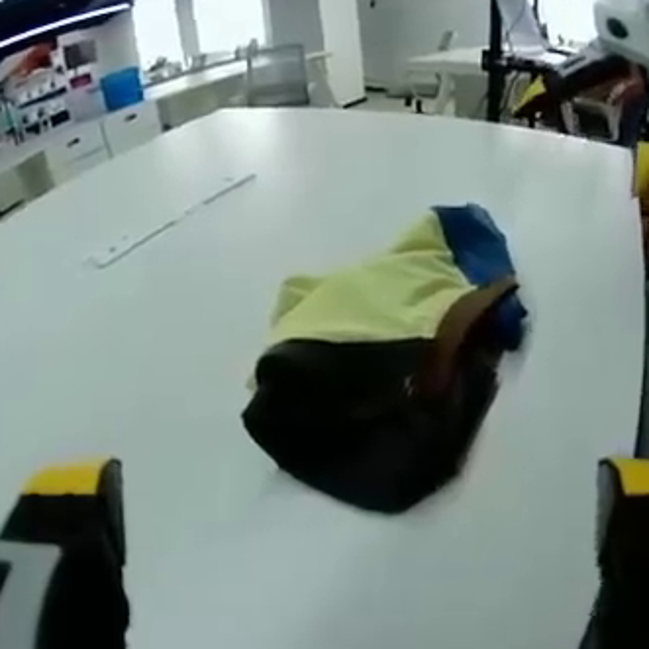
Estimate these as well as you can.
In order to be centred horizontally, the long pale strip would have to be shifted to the right.
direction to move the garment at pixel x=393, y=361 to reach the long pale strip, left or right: left
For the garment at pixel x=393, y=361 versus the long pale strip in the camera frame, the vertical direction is down.
